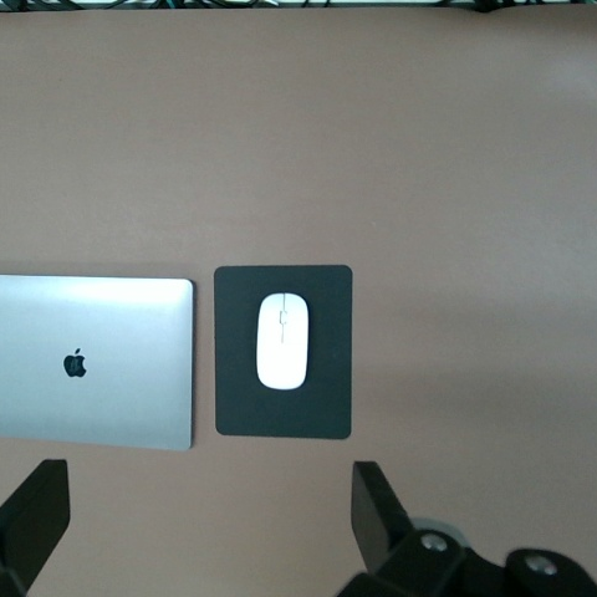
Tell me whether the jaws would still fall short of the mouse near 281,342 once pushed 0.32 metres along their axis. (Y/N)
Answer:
Y
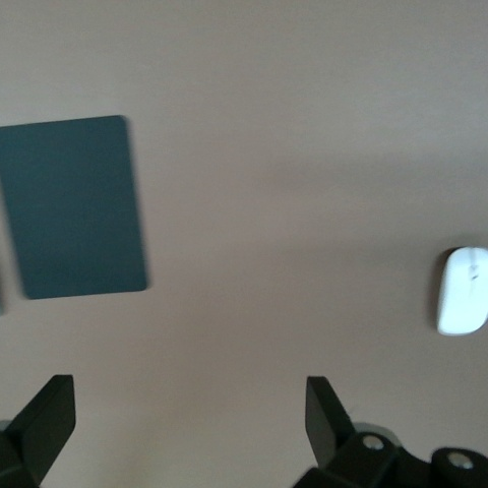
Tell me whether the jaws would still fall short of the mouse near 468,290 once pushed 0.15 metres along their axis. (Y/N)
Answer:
Y
